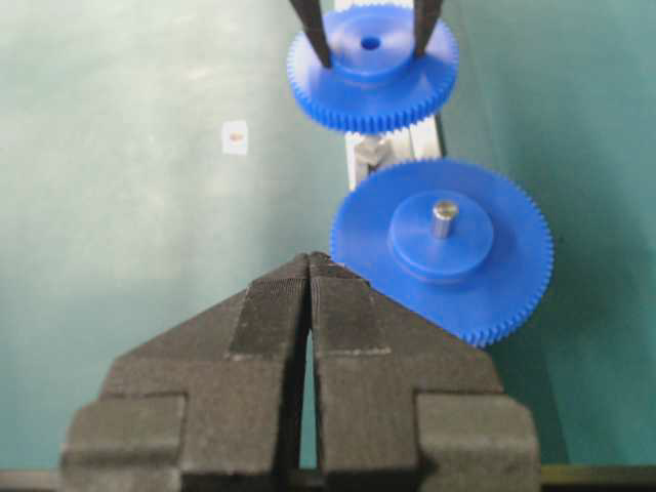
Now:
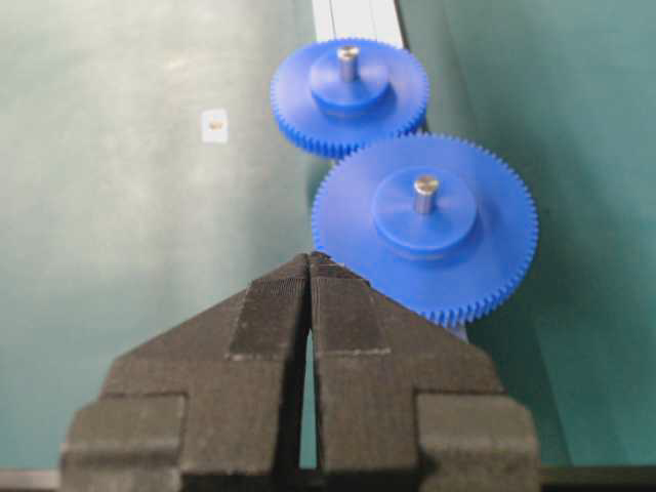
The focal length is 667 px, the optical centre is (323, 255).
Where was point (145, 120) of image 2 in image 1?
[166, 128]
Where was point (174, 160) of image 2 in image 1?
[194, 170]
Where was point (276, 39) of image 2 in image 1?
hidden
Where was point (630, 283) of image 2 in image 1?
[641, 315]
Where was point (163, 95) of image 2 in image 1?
[185, 105]
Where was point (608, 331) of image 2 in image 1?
[617, 362]
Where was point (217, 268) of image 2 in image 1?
[233, 279]
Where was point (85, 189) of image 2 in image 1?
[105, 194]
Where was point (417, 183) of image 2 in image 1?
[436, 209]
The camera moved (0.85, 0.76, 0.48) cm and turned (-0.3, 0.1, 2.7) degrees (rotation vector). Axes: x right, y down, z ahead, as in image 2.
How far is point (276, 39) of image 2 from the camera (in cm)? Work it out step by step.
Same point in image 1: hidden, so can't triangulate
Depth ≈ 51.4 cm
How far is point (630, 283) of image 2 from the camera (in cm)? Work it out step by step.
Same point in image 1: (641, 315)
Lens distortion: small
Without the rotation = (641, 315) rotated by (0.3, -0.1, -2.7) degrees = (642, 296)
Shift in y = 296 - 283 = 13 px
Pixels from centre = 296 - 255 = 41 px
Depth = (focal length * move down - pixels from centre * move ahead) / shift = (667 * 0.76 - 41 * 0.48) / 13 = (506.92 - 19.68) / 13 = 487.24 / 13 = 37.5 cm
